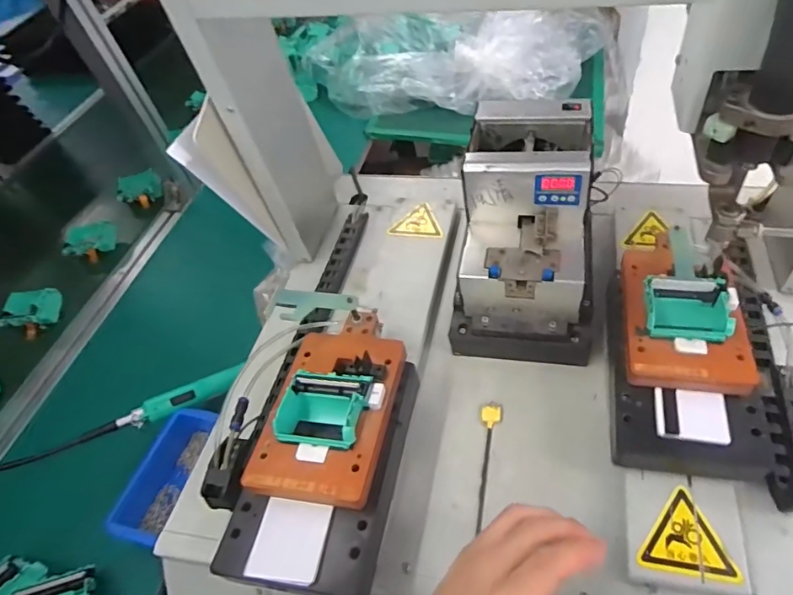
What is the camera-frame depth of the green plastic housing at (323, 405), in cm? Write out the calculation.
Edges: (282, 397), (369, 407)
Real size across the view ≈ 7.5 cm
Size in pixels = √((369 − 282)² + (407 − 397)²) = 88 px
Focal length ≈ 490 px
Depth = focal length × real size / size in pixels = 490 × 7.5 / 88 = 41.8 cm
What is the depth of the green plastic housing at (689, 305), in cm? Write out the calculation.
Edges: (645, 310), (732, 310)
Real size across the view ≈ 7.8 cm
Size in pixels = 732 − 645 = 87 px
Depth = focal length × real size / size in pixels = 490 × 7.8 / 87 = 43.9 cm
